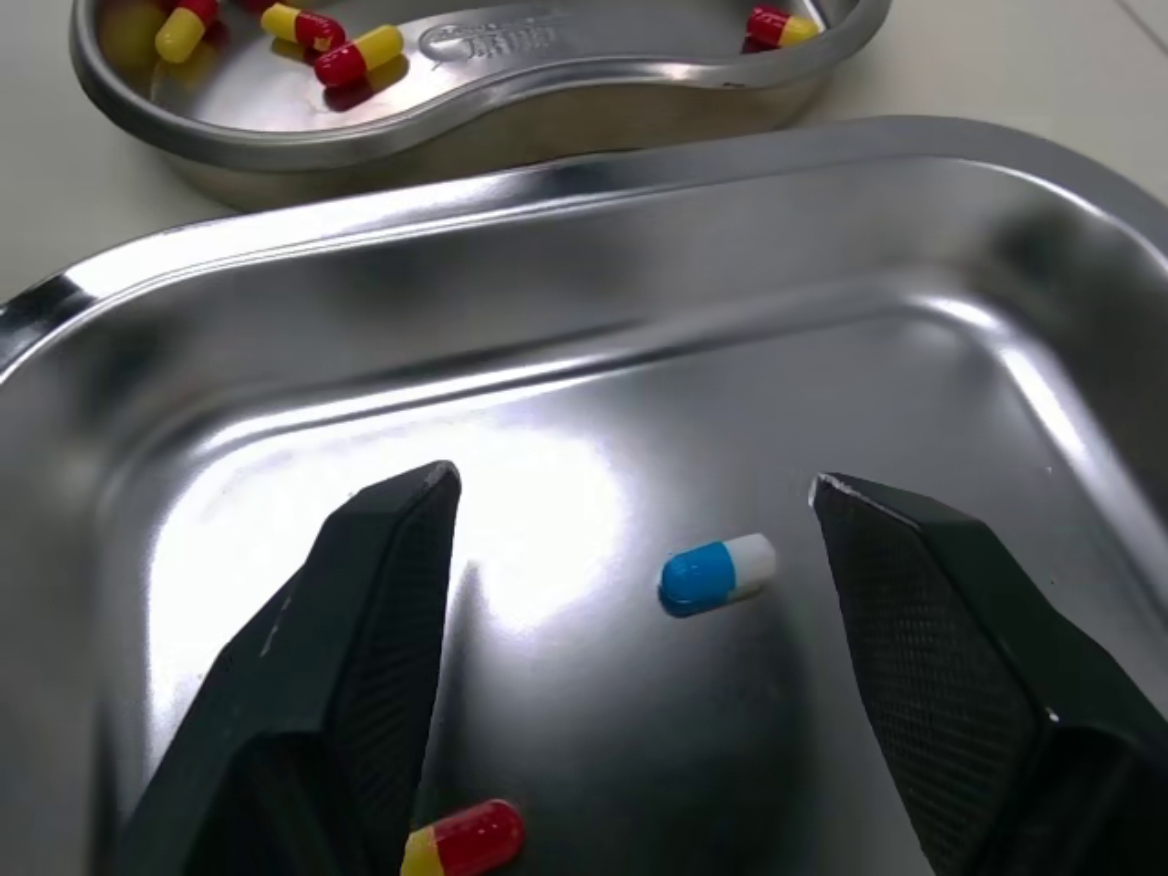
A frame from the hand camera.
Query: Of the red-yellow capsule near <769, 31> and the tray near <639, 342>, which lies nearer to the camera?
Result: tray
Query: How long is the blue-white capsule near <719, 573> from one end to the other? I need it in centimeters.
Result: 2.0
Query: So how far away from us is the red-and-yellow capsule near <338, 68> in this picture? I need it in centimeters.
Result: 16.2
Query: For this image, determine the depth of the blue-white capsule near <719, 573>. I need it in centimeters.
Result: 11.2
